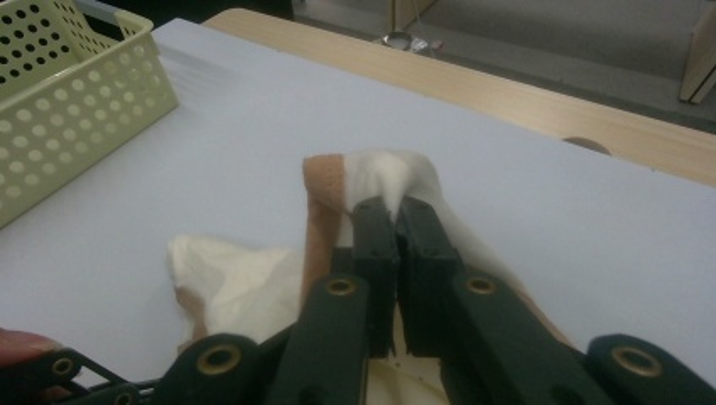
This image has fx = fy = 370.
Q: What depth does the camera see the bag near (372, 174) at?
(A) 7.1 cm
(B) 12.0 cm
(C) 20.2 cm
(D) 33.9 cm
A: (B) 12.0 cm
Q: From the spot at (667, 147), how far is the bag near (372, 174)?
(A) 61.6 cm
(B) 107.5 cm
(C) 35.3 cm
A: (C) 35.3 cm
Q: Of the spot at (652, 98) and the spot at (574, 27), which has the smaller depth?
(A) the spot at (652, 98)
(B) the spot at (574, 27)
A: (A) the spot at (652, 98)
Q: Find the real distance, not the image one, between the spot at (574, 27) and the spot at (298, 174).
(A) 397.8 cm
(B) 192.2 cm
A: (B) 192.2 cm
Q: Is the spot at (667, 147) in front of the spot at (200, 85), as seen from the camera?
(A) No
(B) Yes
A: (B) Yes
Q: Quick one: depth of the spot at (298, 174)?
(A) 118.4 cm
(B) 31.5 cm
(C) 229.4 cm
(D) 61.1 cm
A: (B) 31.5 cm
